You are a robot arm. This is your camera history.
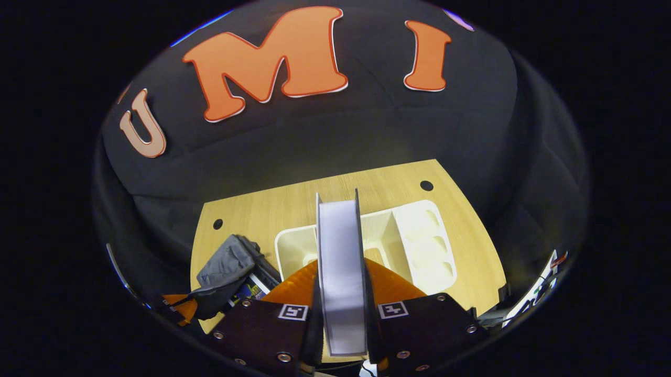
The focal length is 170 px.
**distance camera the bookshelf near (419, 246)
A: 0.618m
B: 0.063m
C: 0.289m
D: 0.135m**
C

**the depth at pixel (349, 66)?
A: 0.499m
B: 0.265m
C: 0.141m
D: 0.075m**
B

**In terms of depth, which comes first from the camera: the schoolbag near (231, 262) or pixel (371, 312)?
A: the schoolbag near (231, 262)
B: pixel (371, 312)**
B

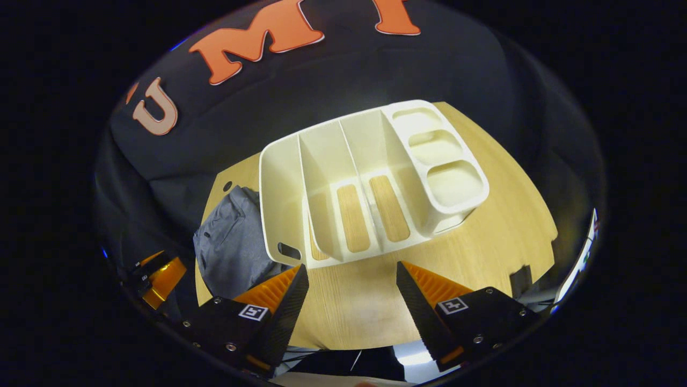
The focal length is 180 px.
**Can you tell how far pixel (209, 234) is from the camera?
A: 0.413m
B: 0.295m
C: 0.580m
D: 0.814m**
A

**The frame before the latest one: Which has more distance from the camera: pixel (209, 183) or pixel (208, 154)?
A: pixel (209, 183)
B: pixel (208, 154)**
A

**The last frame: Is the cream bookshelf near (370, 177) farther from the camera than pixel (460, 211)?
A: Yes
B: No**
A

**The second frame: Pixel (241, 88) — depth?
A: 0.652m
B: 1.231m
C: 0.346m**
C

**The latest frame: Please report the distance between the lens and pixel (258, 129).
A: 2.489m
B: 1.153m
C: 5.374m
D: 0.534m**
D

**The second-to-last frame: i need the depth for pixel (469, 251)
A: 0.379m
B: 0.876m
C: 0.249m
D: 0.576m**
A

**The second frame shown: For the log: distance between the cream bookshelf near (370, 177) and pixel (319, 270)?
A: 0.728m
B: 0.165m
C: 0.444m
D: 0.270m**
D

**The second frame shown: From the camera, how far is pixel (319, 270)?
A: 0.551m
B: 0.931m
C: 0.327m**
C

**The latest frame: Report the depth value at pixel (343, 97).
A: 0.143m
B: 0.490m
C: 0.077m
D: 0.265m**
B

